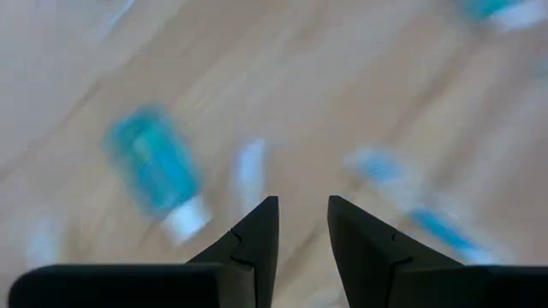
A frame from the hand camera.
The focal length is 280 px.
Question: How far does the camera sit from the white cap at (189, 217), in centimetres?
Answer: Its depth is about 19.8 cm.

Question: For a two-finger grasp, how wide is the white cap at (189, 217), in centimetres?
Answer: 2.2 cm or so.

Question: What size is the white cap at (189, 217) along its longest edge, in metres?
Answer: It measures roughly 0.031 m.

